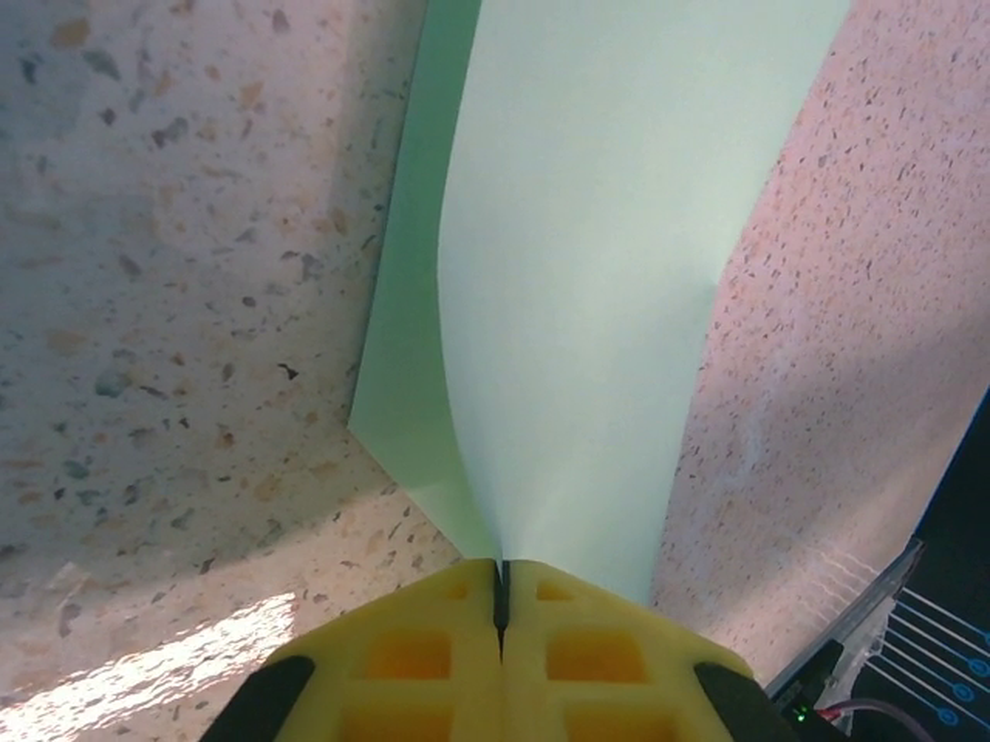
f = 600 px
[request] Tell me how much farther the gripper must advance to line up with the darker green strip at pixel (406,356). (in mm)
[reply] 17 millimeters
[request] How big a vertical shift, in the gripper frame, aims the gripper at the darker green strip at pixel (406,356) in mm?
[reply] Up by 32 millimeters
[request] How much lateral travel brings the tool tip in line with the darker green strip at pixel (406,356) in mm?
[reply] Left by 15 millimeters
